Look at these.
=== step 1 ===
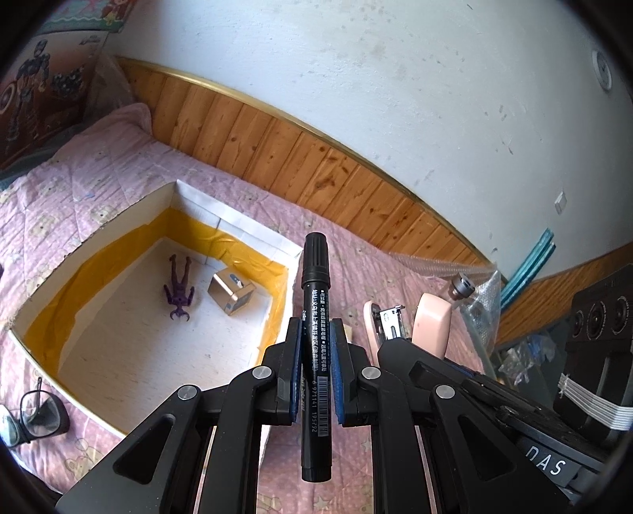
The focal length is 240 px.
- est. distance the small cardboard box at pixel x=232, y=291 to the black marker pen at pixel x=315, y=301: 23 centimetres
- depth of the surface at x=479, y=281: 89 centimetres
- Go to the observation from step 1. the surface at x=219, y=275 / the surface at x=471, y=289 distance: 57 centimetres
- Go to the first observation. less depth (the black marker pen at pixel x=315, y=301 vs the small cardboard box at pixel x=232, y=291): the black marker pen
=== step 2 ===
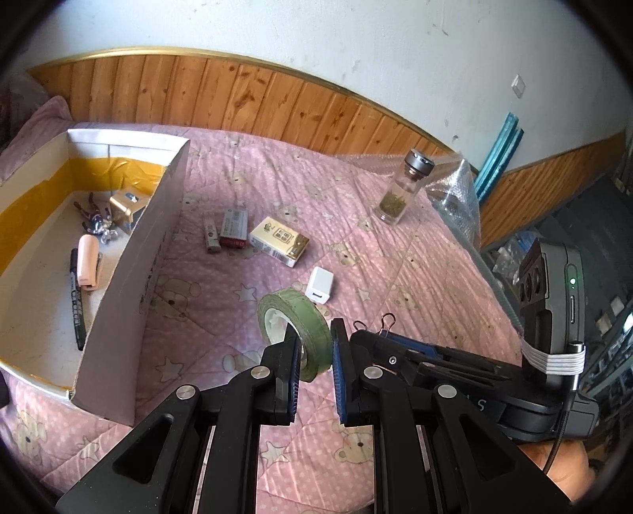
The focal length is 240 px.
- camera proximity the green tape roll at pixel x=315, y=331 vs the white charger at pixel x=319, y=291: the green tape roll
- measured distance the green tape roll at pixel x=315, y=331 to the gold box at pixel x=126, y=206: 29 centimetres
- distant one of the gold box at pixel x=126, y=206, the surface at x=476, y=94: the surface at x=476, y=94
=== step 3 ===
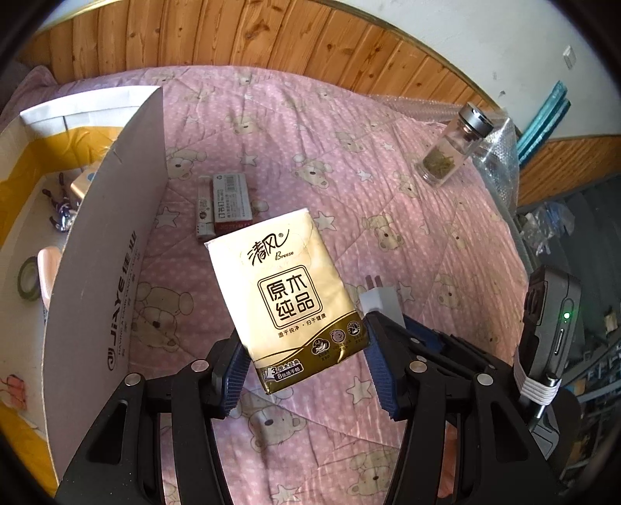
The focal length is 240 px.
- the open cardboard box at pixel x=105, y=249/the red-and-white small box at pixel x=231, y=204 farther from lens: the red-and-white small box
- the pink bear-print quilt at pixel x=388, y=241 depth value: 30 centimetres
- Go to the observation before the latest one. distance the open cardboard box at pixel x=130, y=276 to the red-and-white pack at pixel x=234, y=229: 20 centimetres
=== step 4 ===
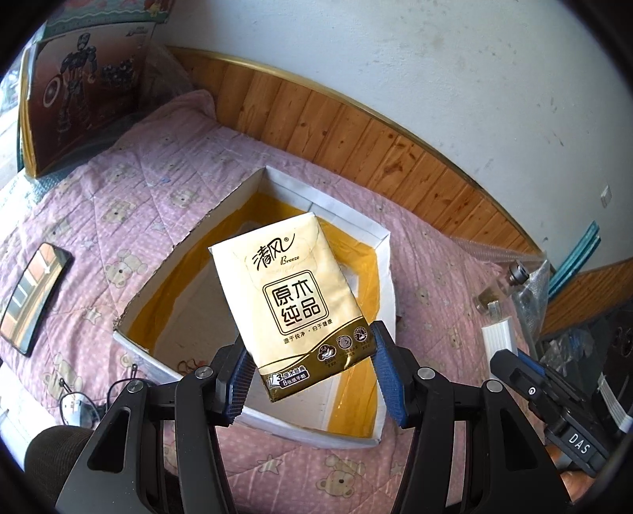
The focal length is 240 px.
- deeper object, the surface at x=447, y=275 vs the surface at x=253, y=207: the surface at x=447, y=275
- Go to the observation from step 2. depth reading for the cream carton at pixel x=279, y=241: 34 centimetres
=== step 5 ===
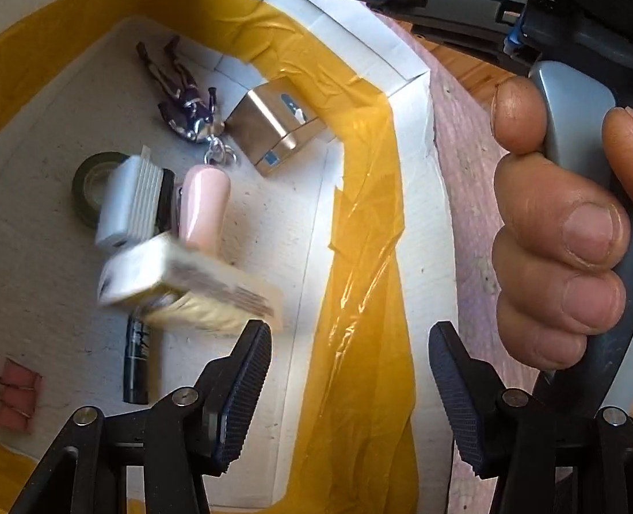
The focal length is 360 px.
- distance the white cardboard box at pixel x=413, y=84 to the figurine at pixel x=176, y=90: 17 centimetres
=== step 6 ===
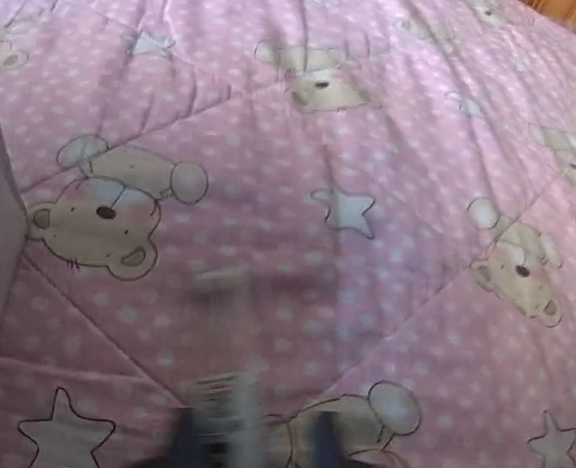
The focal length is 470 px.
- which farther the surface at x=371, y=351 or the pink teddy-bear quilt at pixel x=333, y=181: the pink teddy-bear quilt at pixel x=333, y=181
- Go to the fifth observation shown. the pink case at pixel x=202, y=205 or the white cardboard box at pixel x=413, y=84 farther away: the white cardboard box
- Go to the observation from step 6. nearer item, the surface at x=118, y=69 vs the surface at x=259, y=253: the surface at x=259, y=253
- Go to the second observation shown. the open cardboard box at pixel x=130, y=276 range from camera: 14 centimetres
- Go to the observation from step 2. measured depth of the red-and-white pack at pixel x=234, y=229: 33 centimetres
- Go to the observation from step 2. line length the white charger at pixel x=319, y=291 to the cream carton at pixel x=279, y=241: 9 centimetres
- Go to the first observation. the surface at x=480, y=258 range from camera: 86 centimetres
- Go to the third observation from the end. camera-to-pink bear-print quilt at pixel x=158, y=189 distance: 39 centimetres
